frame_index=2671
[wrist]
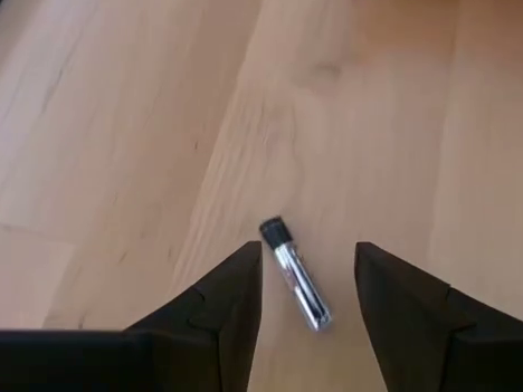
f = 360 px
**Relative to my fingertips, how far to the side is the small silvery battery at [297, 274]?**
left 4 mm

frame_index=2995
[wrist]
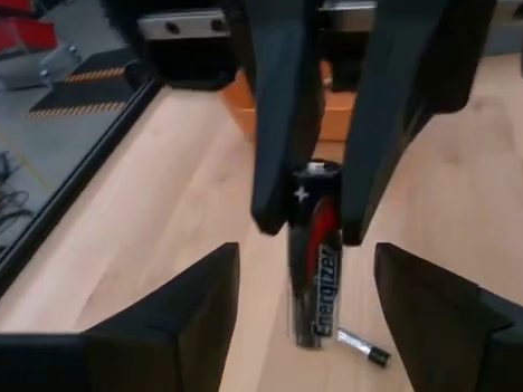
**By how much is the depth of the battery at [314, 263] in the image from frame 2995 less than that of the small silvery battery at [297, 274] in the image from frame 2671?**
39 mm

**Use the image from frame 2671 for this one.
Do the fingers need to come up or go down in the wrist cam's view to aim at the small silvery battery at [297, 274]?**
down

